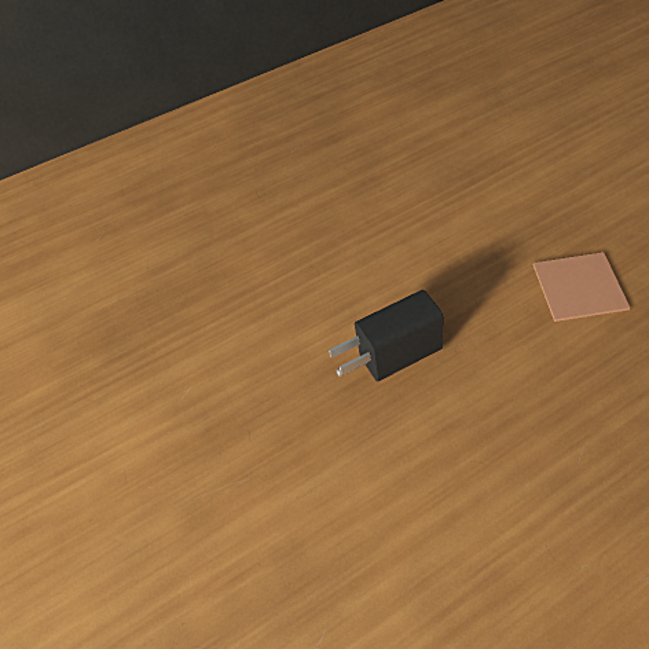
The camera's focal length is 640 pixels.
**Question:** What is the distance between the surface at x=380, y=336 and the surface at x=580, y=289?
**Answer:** approximately 14 centimeters

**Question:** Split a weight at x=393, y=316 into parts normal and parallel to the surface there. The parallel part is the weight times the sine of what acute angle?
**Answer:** approximately 0°

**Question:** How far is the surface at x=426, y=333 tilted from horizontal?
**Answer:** approximately 89°

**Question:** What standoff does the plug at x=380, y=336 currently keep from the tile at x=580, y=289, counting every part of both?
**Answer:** approximately 7 centimeters

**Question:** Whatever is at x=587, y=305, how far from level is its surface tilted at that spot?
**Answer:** approximately 1°

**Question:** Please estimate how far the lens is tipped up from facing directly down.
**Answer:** approximately 38°

